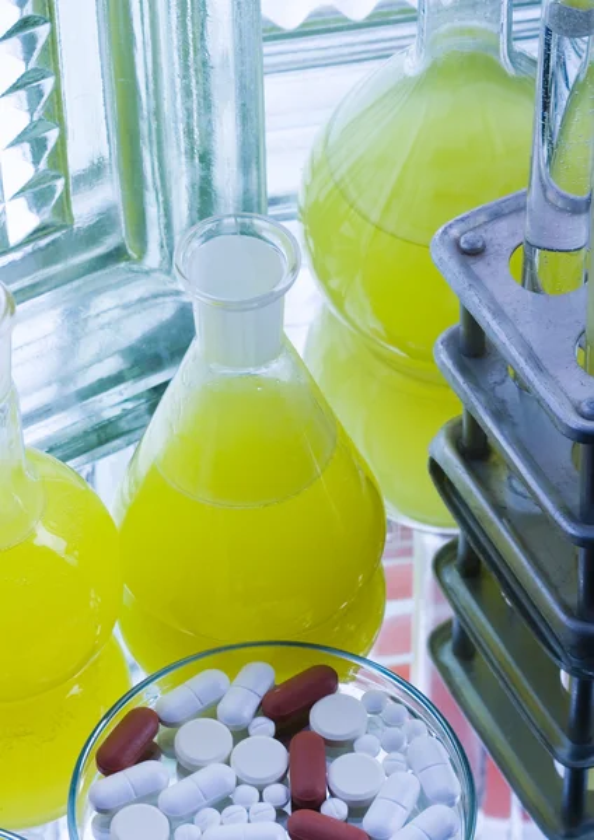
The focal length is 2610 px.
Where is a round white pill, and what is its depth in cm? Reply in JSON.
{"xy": [202, 744], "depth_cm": 64.5}
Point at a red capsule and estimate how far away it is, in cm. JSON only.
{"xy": [321, 828], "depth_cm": 61.8}
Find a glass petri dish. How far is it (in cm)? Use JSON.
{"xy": [283, 667], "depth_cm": 66.4}
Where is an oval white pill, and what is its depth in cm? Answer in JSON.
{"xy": [248, 832], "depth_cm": 61.8}
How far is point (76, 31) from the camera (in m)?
0.703
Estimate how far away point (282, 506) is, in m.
0.648
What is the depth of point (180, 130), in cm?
72.9
